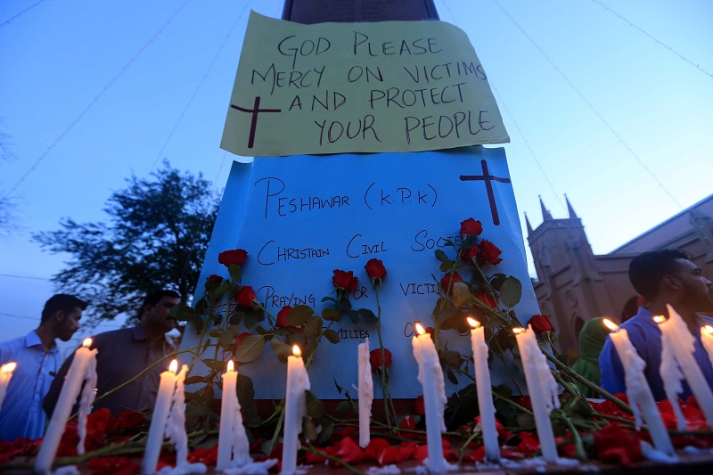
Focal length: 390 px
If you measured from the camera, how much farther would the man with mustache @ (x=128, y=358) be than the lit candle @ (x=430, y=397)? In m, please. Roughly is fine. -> 0.73 m.
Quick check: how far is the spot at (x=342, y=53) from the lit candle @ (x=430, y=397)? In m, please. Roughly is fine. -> 0.94 m.
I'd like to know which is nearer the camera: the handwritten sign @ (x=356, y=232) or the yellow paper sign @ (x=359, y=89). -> The handwritten sign.
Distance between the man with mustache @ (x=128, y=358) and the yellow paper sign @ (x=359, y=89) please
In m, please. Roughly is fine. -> 1.10 m.
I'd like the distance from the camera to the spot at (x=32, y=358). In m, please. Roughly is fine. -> 1.25 m.
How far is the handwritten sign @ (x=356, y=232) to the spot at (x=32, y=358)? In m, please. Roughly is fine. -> 1.18 m.
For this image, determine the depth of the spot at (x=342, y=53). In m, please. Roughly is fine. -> 1.10 m.
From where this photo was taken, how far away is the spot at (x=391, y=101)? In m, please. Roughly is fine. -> 1.02 m.
